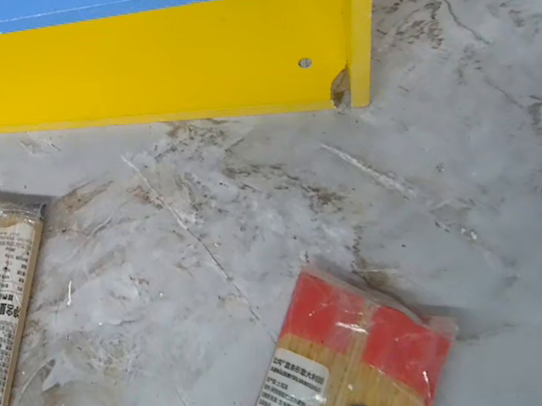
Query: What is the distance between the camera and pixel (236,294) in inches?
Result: 16.5
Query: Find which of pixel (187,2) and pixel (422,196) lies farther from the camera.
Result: pixel (422,196)
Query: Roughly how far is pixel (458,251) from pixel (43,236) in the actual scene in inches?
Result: 11.6
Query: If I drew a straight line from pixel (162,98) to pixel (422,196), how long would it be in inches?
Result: 8.0
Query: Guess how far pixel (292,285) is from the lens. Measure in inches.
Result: 16.5
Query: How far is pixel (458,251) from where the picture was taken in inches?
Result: 16.6
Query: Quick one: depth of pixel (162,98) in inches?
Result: 19.0
